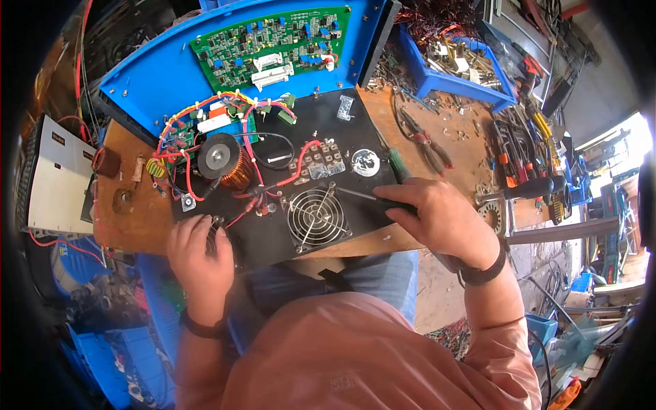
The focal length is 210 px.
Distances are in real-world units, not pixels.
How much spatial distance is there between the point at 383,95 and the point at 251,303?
542 mm

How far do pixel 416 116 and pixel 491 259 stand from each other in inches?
12.97

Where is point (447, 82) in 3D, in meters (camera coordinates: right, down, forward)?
(0.244, -0.253, 0.353)

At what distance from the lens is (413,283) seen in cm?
49.9

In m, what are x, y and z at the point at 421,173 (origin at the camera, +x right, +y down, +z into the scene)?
(0.167, -0.051, 0.377)

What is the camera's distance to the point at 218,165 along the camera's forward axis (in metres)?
0.225

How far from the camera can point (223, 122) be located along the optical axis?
0.262 meters

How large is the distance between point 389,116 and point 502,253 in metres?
0.322

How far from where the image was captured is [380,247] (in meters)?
0.347

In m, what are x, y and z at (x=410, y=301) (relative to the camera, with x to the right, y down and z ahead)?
(0.195, 0.261, 0.472)

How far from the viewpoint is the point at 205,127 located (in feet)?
0.822

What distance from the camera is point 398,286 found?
47.4 cm

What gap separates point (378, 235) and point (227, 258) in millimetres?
236

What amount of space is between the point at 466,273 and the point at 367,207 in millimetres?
181

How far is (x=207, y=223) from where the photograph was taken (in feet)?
0.809

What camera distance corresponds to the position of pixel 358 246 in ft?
1.117

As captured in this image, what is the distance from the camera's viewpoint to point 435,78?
0.343 m
